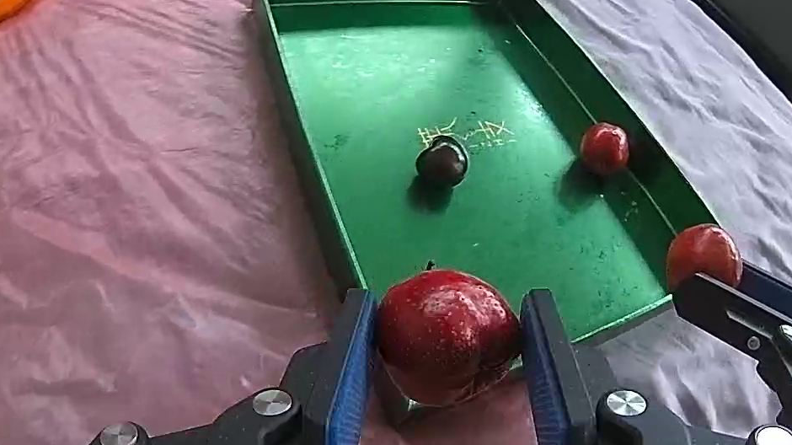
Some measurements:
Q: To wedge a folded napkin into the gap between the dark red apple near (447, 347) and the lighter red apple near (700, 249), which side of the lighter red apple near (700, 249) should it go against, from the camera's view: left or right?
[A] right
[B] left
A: B
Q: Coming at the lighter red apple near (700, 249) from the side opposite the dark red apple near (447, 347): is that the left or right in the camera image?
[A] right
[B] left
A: A
